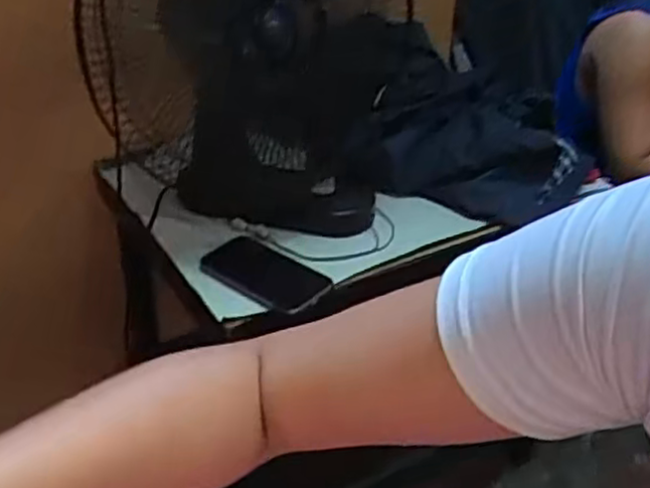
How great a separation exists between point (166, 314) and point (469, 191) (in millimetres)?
519

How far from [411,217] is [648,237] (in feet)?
2.48

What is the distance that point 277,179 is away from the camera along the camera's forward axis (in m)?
1.01

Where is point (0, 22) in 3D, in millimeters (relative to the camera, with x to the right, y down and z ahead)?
(-372, -254, 837)

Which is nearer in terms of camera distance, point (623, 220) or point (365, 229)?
point (623, 220)

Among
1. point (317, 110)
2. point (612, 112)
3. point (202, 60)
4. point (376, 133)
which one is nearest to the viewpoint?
point (202, 60)

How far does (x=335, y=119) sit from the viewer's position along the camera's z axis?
97.9 cm

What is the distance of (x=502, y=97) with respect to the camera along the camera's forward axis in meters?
1.17

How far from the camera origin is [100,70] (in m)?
0.74

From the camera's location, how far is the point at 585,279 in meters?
0.24

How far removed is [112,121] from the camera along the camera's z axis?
0.75 meters

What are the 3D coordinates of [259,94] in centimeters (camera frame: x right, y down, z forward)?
(-7.8, -17.8, 86.6)

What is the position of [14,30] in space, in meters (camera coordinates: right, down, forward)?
(-0.352, -0.242, 0.830)

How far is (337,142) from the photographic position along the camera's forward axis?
1024 mm

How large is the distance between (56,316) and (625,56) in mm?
1048

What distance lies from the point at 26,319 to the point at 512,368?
3.061ft

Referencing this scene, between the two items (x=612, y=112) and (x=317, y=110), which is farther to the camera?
(x=612, y=112)

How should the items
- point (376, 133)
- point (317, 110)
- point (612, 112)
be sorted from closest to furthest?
point (317, 110), point (376, 133), point (612, 112)

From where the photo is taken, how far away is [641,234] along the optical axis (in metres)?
0.23

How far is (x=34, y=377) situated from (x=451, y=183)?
67.9 cm

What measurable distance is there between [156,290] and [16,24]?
47.1cm

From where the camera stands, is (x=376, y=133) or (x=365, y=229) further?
(x=376, y=133)

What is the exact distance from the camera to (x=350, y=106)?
986mm
